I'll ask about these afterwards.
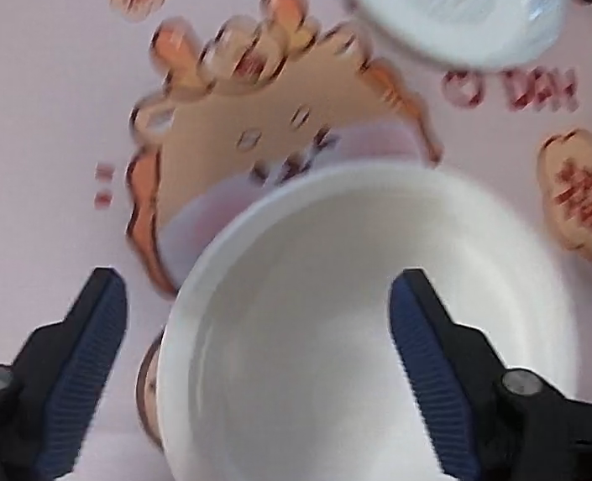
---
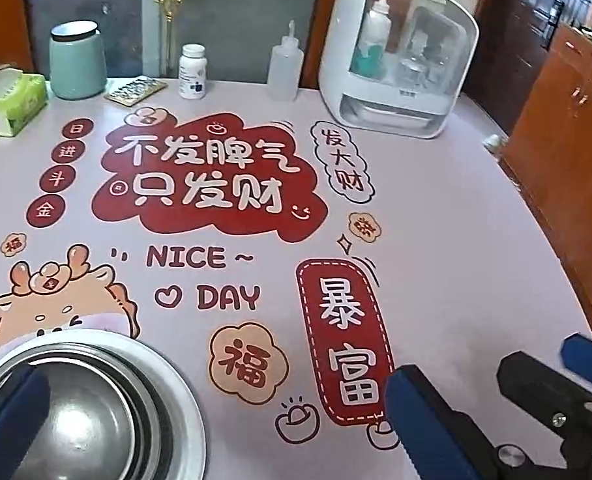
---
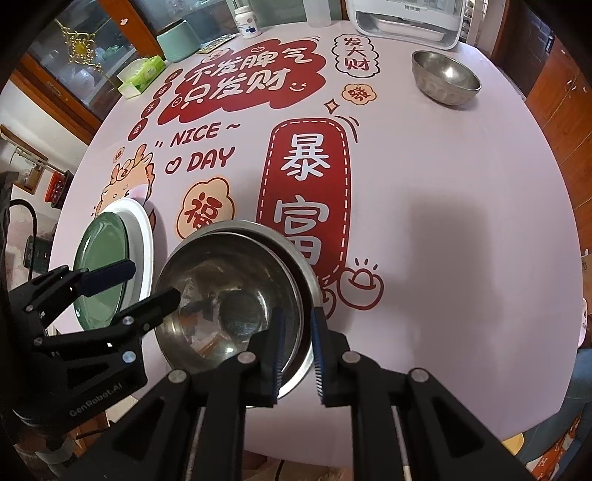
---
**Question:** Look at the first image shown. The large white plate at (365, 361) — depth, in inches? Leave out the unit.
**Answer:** 10.4

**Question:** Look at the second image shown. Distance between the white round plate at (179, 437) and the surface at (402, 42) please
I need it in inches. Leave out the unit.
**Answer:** 28.4

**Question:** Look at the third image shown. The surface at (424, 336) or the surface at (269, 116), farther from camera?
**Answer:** surface at (269, 116)

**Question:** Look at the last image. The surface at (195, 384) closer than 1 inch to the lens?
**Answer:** No.

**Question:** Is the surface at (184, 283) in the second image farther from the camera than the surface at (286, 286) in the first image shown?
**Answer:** Yes.

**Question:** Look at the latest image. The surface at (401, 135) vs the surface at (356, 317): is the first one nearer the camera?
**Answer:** No.

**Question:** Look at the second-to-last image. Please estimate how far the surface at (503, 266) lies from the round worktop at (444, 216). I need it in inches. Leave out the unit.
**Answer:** 5.1

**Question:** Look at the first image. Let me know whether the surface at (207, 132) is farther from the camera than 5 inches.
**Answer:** Yes.

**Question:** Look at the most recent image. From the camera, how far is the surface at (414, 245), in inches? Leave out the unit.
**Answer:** 7.8

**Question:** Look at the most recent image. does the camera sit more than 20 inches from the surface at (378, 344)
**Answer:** No.

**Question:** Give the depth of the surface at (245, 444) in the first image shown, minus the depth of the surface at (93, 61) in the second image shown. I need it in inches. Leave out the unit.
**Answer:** -14.9

